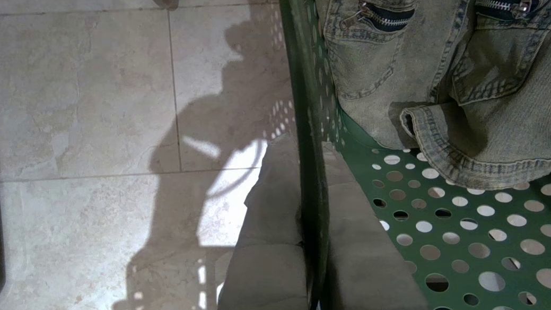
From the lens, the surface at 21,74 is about 717 mm away.
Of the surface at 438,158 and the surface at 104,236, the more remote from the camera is the surface at 104,236.
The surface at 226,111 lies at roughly 758 mm from the camera.
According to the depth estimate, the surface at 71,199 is 749 mm from the camera.
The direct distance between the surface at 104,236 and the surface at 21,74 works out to 388 mm.
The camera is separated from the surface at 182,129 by 754 mm.
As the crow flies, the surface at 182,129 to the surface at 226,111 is 106 mm.
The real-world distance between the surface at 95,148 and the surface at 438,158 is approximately 689 mm.
